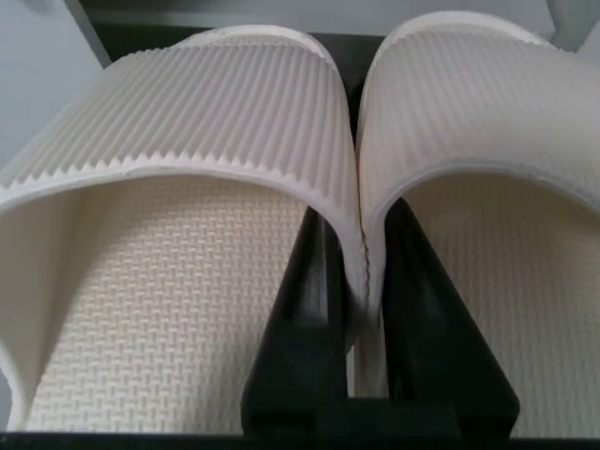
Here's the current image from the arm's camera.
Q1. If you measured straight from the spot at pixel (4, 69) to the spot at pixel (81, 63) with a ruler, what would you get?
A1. 1.9 inches

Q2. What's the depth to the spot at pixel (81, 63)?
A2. 9.5 inches

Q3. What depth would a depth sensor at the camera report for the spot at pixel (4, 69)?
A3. 9.9 inches

